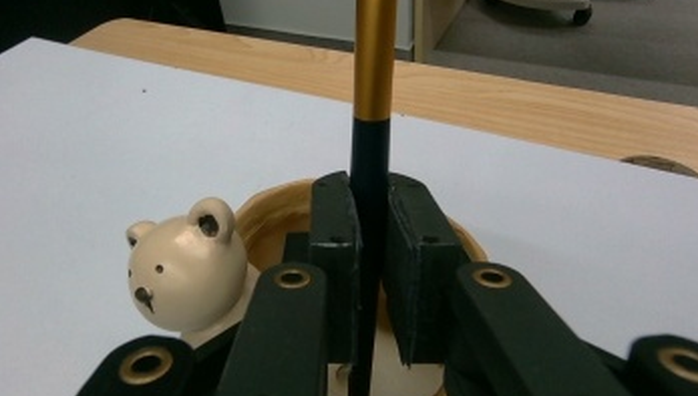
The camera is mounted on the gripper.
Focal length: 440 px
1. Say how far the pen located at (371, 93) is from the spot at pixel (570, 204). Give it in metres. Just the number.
0.169
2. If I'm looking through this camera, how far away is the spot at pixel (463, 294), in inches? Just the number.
2.7
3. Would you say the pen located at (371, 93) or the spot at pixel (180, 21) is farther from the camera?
spot at pixel (180, 21)
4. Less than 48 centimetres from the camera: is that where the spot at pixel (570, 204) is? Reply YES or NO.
YES
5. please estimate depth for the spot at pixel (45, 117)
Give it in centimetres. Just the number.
31.8
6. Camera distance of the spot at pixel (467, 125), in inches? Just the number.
11.8
